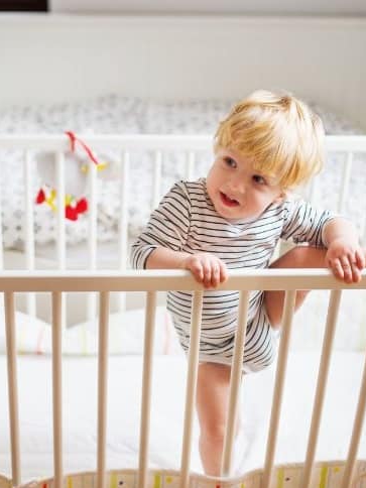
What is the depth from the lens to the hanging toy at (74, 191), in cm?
180.6
